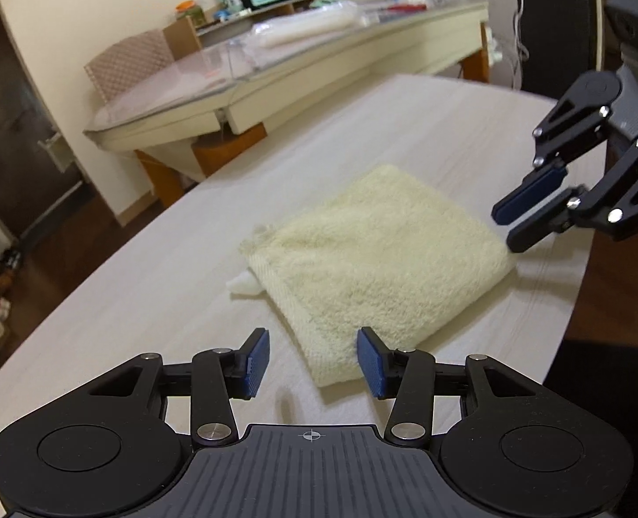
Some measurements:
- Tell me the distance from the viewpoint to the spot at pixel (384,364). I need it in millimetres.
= 111
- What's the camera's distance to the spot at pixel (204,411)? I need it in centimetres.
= 6.9
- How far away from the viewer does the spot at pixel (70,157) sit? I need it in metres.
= 1.969
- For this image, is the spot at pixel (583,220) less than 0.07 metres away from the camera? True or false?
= False.
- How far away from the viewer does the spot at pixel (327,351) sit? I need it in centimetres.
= 17.1
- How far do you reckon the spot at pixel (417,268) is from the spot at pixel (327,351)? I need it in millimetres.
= 74
